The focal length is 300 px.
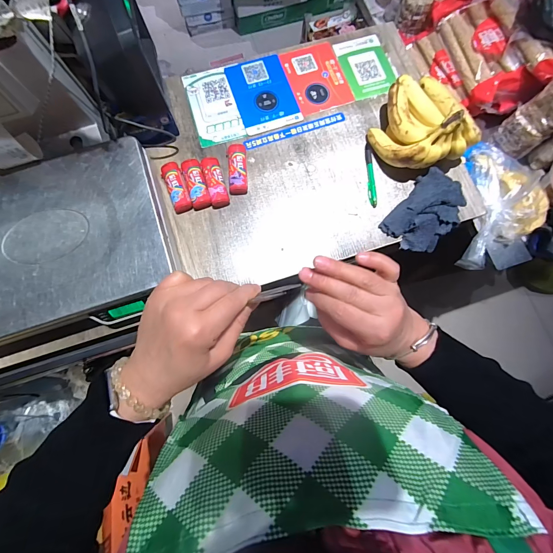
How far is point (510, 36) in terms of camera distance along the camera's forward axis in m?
0.550

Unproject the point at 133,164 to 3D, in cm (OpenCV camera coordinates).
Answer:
(-23.2, -18.4, 46.9)

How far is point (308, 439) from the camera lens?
206 mm

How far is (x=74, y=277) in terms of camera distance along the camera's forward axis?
452 millimetres

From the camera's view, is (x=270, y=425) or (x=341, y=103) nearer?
(x=270, y=425)

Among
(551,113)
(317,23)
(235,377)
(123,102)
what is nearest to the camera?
(235,377)

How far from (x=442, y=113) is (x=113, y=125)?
1.974 ft

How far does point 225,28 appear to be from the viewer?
1.598 meters

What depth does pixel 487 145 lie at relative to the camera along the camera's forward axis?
624 millimetres

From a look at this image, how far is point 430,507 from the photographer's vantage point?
0.172 meters

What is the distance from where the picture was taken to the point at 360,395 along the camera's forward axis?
0.248 metres

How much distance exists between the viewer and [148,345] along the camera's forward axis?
0.268 metres

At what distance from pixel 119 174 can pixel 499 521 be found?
56.0cm

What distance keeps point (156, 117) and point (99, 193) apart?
17.7cm

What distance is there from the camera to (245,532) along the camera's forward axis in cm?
16.7

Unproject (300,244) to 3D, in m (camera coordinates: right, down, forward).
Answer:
(0.045, -0.063, 0.556)

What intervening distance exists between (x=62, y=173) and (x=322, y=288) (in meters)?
0.468

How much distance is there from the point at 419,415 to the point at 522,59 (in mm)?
734

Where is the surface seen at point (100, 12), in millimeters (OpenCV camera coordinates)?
(-237, -356, 368)

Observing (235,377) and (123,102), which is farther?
(123,102)

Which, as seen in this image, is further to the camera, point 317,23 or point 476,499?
point 317,23

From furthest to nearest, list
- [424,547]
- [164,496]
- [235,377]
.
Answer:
[235,377], [164,496], [424,547]

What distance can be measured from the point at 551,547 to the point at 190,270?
507 mm
